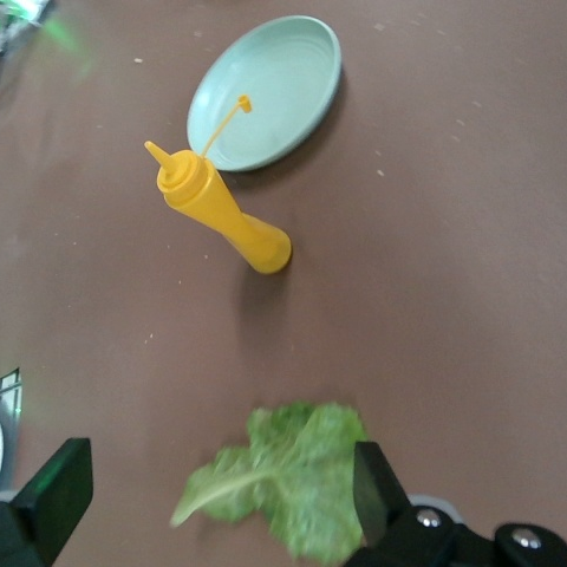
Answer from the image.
| the lettuce camera range | 35 centimeters |
| left or right the yellow squeeze bottle | Left |
| lateral correction for the lettuce | Right |
